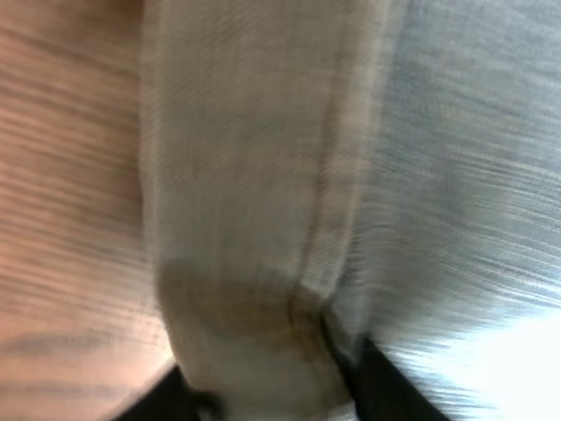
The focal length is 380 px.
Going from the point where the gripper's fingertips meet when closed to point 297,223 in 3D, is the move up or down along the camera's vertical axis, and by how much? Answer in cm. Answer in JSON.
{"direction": "up", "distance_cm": 3.1}

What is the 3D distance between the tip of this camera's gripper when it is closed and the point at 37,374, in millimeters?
67

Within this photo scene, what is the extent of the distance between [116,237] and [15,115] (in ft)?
0.10

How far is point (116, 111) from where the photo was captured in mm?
71

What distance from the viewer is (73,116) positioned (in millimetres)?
71

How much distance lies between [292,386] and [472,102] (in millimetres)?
70

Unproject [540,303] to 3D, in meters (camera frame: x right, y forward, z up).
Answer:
(0.063, 0.090, -0.023)

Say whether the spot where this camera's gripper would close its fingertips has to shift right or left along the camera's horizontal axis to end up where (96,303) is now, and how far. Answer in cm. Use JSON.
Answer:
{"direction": "left", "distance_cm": 4.5}

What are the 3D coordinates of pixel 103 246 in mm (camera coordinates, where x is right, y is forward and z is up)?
(-39, 84, -8)

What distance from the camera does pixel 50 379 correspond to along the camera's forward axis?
0.10 metres

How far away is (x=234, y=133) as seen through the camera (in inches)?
2.85

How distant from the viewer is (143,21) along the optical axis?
6.4 centimetres

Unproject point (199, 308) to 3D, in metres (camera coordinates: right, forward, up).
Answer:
(-0.018, 0.085, -0.022)

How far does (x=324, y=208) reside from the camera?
0.256 feet

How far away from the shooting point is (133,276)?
0.09 meters

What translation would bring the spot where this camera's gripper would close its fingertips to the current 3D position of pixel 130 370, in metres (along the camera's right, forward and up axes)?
(-0.041, 0.006, -0.008)

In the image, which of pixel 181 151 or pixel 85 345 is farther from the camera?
pixel 85 345

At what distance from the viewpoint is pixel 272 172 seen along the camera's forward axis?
7.5 cm

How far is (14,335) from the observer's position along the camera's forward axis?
96 mm

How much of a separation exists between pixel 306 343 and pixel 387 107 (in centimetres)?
5.5

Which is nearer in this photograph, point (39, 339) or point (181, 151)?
point (181, 151)

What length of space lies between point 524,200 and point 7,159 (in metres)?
0.10

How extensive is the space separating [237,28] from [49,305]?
0.08 meters

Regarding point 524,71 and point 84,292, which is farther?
point 84,292
